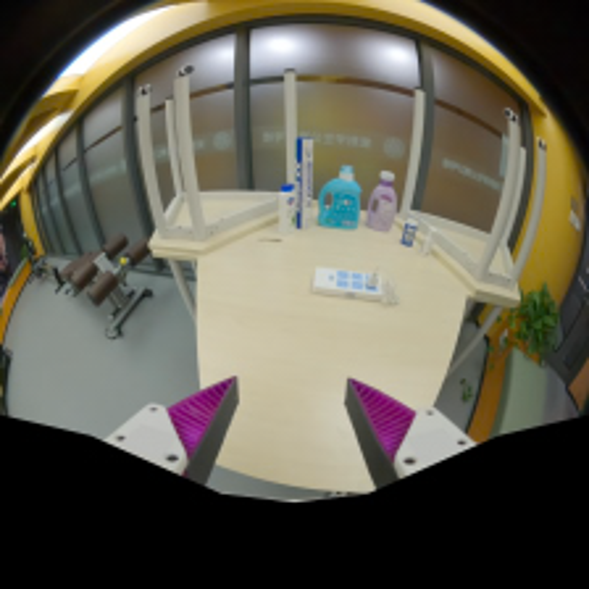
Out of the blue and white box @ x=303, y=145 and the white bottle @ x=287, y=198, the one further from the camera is the white bottle.
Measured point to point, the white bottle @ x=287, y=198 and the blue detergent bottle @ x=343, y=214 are 10in apart.
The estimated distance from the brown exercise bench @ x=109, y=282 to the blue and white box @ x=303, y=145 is 50in.
